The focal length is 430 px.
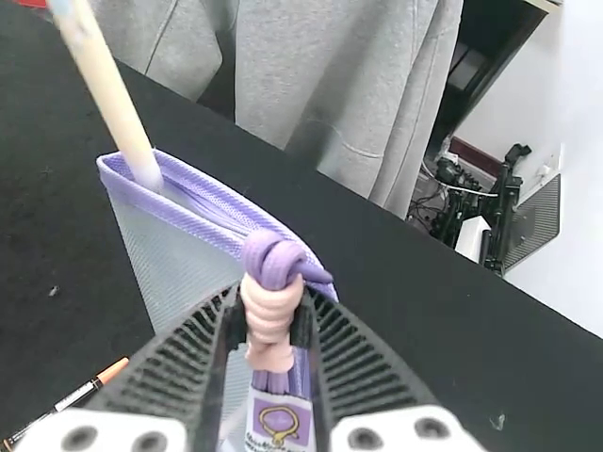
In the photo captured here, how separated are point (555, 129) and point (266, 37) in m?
1.280

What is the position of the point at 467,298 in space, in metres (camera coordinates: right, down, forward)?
(0.195, 0.087, 0.487)

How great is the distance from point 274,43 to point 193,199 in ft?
1.747

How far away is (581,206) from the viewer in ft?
3.564

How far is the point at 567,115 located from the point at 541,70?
0.181m

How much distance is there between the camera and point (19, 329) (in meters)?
0.358

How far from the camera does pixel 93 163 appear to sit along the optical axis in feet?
1.546

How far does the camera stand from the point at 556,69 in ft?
4.701

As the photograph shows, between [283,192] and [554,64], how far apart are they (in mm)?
1363

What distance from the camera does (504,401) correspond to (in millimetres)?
426

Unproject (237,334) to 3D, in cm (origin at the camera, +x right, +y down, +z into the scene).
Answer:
(-1.8, 3.4, 12.9)

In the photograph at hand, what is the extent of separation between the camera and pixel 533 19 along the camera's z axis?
55.56 inches

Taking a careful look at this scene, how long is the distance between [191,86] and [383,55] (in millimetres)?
311

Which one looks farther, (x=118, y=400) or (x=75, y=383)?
(x=75, y=383)

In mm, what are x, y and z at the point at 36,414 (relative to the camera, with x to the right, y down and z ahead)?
(-199, 148, 327)

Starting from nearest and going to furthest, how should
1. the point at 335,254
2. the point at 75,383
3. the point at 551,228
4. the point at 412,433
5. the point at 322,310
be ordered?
the point at 412,433
the point at 322,310
the point at 75,383
the point at 335,254
the point at 551,228

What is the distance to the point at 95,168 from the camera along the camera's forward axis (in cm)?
46.8

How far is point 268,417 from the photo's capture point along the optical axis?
14.2cm

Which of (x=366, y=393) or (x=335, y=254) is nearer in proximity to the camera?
(x=366, y=393)

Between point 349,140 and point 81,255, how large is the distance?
48.0 cm

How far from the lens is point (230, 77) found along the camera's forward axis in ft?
2.386

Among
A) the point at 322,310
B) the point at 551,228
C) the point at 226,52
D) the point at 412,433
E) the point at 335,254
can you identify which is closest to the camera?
the point at 412,433

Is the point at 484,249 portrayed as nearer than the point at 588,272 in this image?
No
